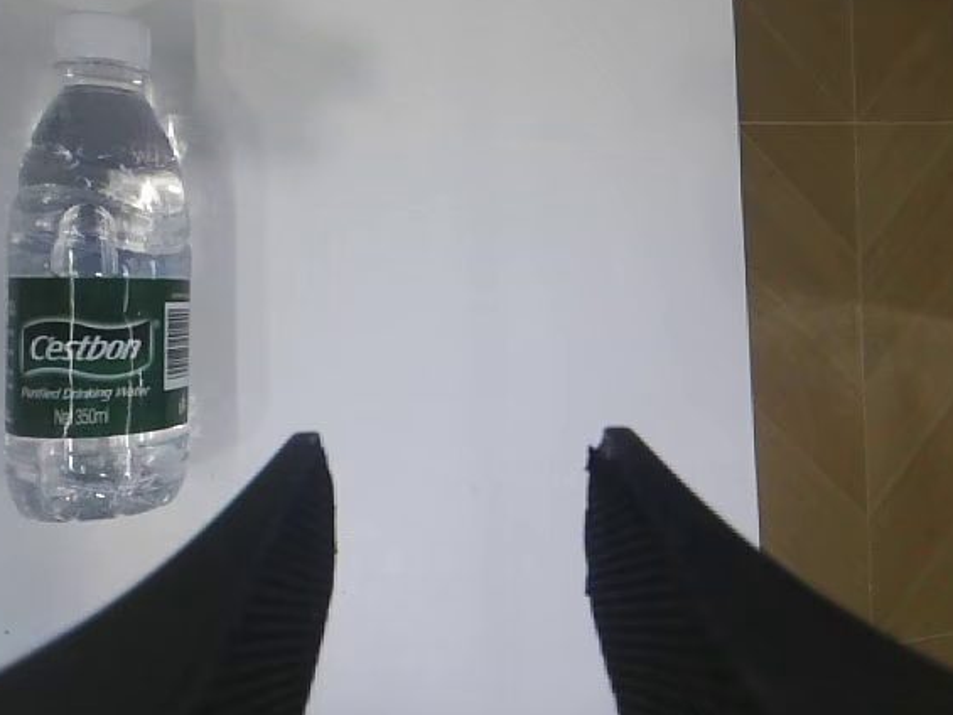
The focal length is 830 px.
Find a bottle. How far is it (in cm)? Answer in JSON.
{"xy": [100, 253], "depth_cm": 28.3}
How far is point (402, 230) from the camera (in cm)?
36.7
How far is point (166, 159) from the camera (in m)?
0.309
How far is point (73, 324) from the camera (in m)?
0.278
